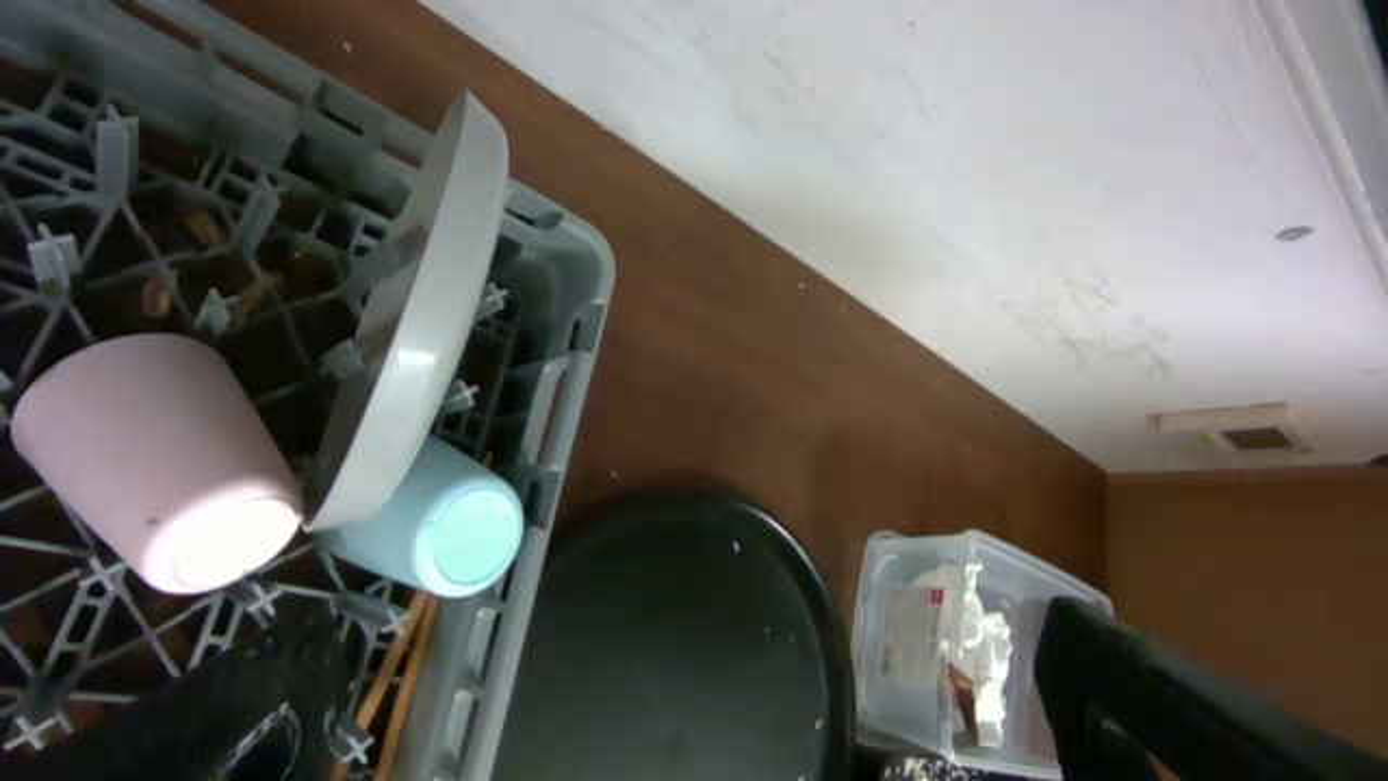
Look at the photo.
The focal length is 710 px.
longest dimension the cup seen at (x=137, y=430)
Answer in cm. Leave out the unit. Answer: 10.3
